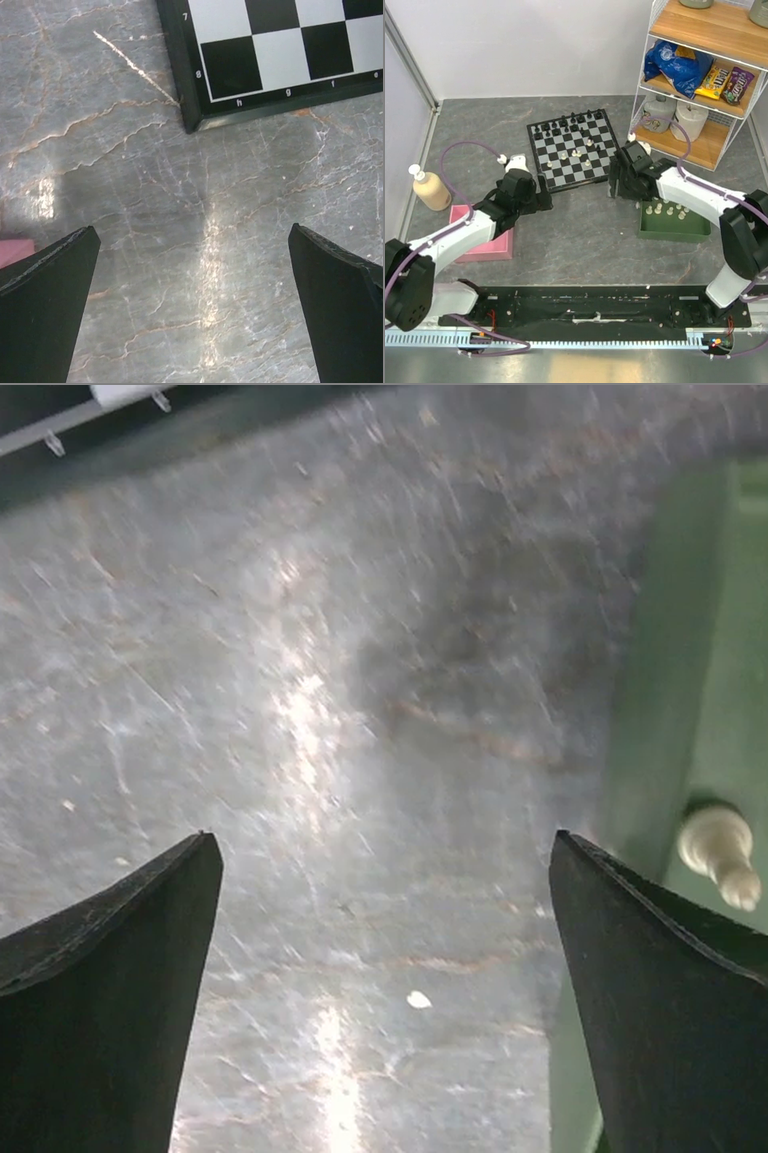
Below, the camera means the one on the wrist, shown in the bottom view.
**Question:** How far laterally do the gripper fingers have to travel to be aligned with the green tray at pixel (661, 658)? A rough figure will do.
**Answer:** right: 8 cm

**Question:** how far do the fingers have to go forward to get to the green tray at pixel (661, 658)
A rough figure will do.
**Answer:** 6 cm

